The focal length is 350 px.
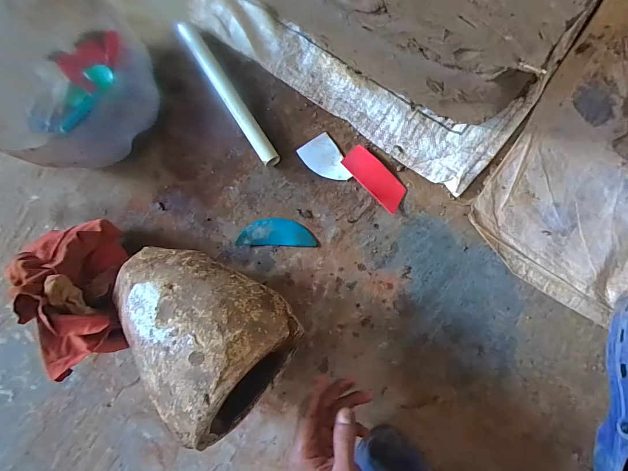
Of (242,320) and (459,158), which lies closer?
(242,320)

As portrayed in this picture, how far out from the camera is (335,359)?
50.4 cm

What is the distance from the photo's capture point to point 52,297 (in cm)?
41.7

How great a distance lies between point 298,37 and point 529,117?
36.5 cm

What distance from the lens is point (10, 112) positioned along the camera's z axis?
51.1cm

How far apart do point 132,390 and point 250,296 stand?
304 mm

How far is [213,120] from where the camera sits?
0.532 m

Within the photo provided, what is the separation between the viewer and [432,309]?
495 mm

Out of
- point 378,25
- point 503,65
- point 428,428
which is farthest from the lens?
point 428,428

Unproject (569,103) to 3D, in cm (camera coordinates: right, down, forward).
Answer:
(36.2, -18.7, 48.9)

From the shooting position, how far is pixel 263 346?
0.362 meters

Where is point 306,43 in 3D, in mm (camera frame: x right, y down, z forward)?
(-12, -299, 538)

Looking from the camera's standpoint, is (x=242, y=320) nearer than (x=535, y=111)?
Yes

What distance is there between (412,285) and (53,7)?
25.43 inches

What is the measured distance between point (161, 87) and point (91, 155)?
145 mm

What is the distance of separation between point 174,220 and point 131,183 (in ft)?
0.302

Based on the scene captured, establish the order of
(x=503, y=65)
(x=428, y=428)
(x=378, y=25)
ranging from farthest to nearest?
(x=428, y=428) > (x=378, y=25) > (x=503, y=65)

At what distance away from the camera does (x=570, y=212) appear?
18.89 inches

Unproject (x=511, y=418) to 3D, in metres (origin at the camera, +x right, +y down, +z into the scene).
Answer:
(0.268, 0.248, 0.469)

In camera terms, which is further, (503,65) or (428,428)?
(428,428)

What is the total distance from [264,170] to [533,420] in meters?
0.519

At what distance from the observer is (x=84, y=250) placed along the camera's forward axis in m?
0.465

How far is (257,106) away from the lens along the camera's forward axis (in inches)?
20.90
